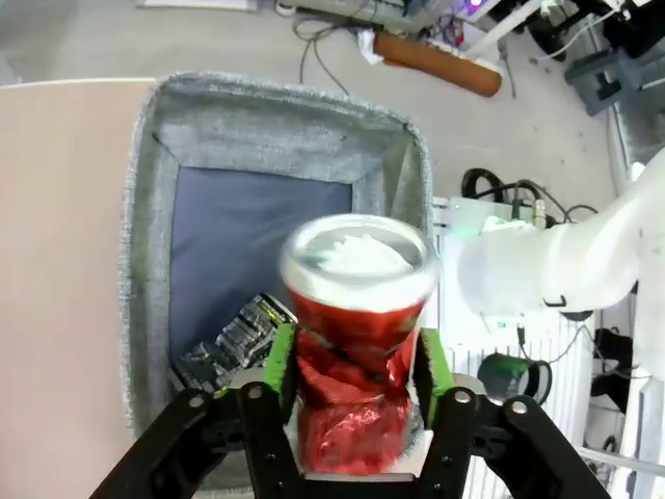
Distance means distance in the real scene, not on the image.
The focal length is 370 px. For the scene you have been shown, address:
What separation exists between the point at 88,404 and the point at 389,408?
28.2 centimetres

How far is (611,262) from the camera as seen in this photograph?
0.309 meters

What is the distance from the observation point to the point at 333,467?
0.118m

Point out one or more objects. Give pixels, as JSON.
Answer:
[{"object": "black can", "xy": [235, 337]}, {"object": "red can", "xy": [358, 311]}]

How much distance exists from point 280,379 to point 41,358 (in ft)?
0.919

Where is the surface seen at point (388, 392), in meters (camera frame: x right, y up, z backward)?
(0.016, -0.042, -0.123)

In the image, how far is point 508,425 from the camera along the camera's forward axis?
0.097 m

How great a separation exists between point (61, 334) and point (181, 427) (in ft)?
0.850

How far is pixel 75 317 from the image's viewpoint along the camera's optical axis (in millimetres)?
267

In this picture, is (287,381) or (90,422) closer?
(287,381)

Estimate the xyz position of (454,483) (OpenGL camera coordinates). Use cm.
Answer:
(2.8, -5.2, -7.8)

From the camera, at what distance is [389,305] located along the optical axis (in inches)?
4.18

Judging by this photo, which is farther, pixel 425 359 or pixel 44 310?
pixel 44 310

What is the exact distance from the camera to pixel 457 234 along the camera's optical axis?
1.680ft

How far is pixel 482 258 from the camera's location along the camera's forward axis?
47.0 cm

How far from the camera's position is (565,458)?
0.262 feet

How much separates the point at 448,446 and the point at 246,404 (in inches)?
2.31

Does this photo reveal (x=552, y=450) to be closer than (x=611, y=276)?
Yes
